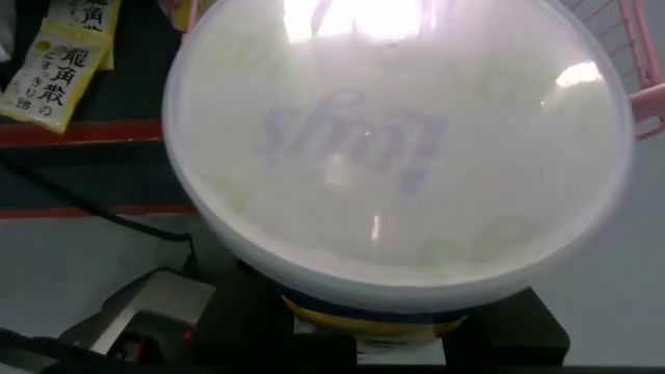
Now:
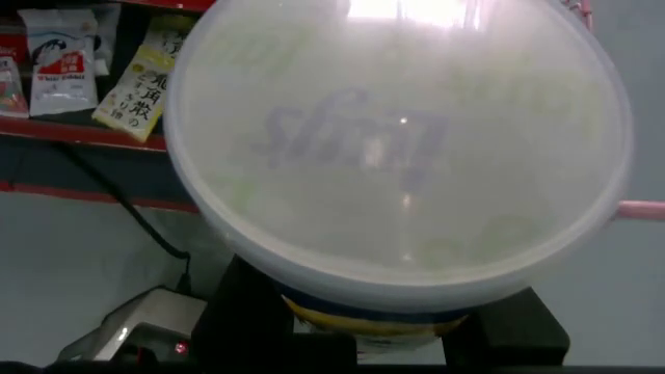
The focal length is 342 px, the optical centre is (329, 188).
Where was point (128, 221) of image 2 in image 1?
[97, 234]
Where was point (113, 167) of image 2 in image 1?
[69, 176]
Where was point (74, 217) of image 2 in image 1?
[37, 238]
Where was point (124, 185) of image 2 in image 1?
[83, 194]
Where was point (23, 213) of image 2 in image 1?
out of view
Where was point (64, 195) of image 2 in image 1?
[20, 216]
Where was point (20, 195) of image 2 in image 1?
out of view
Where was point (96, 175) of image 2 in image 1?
[50, 187]
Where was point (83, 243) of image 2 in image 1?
[51, 265]
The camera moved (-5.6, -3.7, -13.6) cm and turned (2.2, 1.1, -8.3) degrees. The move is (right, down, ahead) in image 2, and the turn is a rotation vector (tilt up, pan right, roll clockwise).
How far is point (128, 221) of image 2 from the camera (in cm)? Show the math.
Same point in image 1: (97, 234)
Lens distortion: small
With the camera's turn undone = (97, 234) rotated by (-2.2, -1.1, 8.3) degrees = (81, 213)
Parallax in x = 81 - 128 = -47 px
Pixels from centre = 81 - 329 = -248 px
Depth = (focal length · move right - pixels from centre · move ahead) / parallax = (342 · (-5.6) - (-248) · (-13.6)) / (-47) = (-1915.2 - 3372.8) / (-47) = -5288 / (-47) = 112.5 cm
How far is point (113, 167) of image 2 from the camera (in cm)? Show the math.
Same point in image 1: (69, 176)
Lens distortion: small
With the camera's turn undone = (69, 176) rotated by (-2.2, -1.1, 8.3) degrees = (63, 151)
Parallax in x = 63 - 113 = -50 px
Pixels from centre = 63 - 329 = -266 px
Depth = (focal length · move right - pixels from centre · move ahead) / parallax = (342 · (-5.6) - (-266) · (-13.6)) / (-50) = (-1915.2 - 3617.6) / (-50) = -5532.8 / (-50) = 110.7 cm
